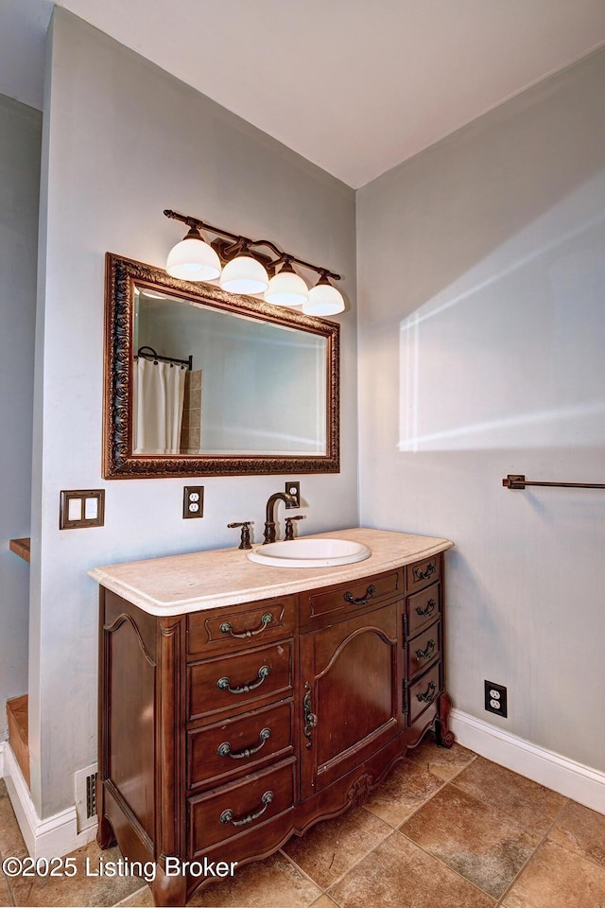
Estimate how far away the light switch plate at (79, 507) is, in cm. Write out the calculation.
Edge pixels: (59, 509), (104, 509)
True span ≈ 14.2 cm
Span in the image = 104 - 59 = 45 px
Focal length ≈ 460 px
Distance = focal length * true span / span in the image = 460 * 14.2 / 45 = 145.2 cm
